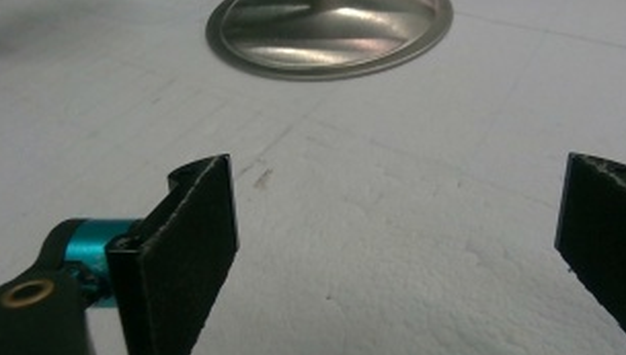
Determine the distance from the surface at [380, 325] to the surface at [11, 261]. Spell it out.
Five inches.
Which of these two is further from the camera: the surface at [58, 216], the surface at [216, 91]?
The surface at [216, 91].
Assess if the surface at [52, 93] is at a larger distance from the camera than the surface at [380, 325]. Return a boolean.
True
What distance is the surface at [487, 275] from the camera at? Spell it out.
Five inches.
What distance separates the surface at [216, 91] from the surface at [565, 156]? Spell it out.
Six inches.
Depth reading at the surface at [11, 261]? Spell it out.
Six inches.
